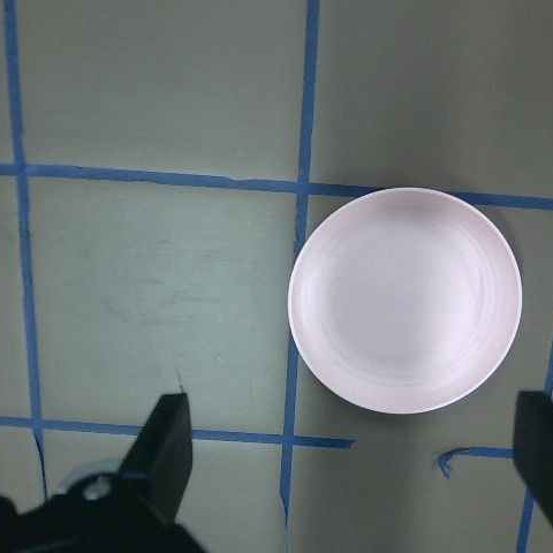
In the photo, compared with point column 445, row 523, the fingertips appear higher.
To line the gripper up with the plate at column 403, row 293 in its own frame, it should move 6.0 centimetres right and 4.0 centimetres down.
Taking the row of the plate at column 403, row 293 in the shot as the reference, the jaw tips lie below it.
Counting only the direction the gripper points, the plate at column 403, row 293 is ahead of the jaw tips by 30.5 centimetres.
